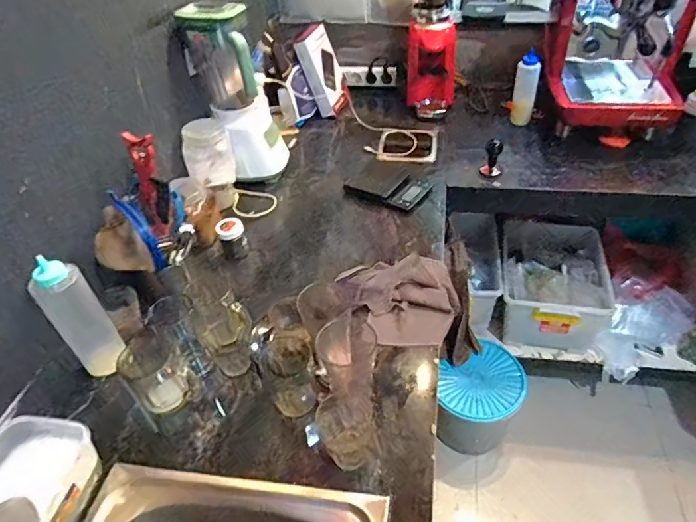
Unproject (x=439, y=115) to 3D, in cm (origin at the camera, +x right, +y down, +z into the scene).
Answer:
(29.2, -46.0, 150.8)

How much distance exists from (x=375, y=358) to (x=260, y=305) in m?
0.340

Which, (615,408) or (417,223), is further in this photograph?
(615,408)

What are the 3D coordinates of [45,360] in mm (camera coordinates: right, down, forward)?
(-466, 155, 771)

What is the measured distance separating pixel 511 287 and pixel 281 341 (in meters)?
0.962

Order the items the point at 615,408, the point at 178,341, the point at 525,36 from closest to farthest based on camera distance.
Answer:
the point at 178,341
the point at 525,36
the point at 615,408

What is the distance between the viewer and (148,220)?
33.96 inches

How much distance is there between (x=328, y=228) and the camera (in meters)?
1.100

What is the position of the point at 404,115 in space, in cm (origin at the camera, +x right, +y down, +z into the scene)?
(18.7, -47.6, 156.6)

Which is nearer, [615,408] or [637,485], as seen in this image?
[637,485]

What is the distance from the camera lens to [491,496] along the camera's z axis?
1.499 metres

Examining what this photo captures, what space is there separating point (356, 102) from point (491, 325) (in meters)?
0.901

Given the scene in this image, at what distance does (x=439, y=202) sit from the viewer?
115.3 cm

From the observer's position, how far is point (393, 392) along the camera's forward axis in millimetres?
765

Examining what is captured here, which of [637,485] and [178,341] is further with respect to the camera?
[637,485]

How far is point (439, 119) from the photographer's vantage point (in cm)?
150.5

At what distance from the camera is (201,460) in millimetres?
715

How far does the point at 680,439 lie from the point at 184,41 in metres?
1.893

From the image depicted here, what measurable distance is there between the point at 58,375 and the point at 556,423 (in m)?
1.604

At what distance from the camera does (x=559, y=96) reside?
50.78 inches

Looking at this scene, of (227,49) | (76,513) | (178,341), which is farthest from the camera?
(227,49)

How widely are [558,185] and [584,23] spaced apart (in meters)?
0.431

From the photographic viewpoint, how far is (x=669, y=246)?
4.842ft
